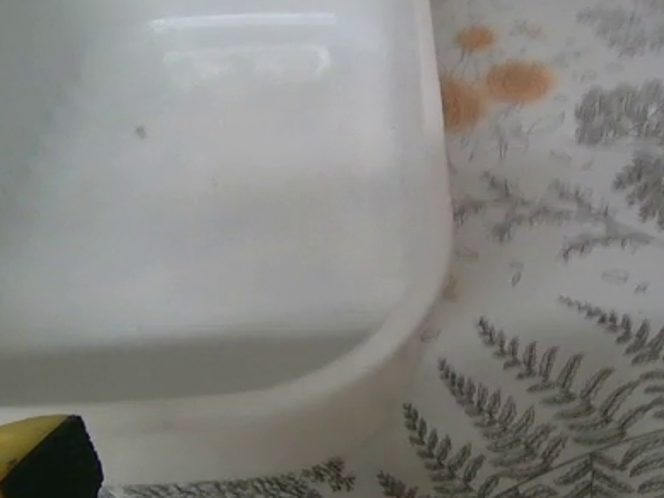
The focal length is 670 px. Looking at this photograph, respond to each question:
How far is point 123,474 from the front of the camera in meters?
0.181

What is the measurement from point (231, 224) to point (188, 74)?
0.094 meters

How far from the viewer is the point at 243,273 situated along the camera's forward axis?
0.764 ft

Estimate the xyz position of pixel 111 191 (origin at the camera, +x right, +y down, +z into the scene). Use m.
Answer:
(-0.083, -0.022, 0.262)

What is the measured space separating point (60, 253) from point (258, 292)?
7.3 centimetres

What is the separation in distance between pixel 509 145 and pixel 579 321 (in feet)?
0.278

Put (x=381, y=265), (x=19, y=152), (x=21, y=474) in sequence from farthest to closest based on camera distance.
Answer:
(x=19, y=152) → (x=381, y=265) → (x=21, y=474)

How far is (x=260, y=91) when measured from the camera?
29.3 cm

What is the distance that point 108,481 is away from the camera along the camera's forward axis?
189mm

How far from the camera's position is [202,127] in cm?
28.2

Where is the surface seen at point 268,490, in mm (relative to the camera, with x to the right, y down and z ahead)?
(-16, 65, 189)

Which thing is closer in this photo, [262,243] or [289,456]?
[289,456]

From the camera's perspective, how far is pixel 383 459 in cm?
19.0

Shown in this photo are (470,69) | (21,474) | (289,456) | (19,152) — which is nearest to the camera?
(21,474)

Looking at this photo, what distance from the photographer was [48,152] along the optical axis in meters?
0.273

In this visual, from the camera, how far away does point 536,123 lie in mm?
270

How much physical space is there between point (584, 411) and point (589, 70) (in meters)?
0.169

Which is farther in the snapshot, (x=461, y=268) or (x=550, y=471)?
(x=461, y=268)

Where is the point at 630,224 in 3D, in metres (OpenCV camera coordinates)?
(0.109, -0.009, 0.233)

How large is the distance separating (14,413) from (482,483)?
116mm

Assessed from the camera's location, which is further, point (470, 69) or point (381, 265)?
point (470, 69)

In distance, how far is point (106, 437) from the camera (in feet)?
0.453
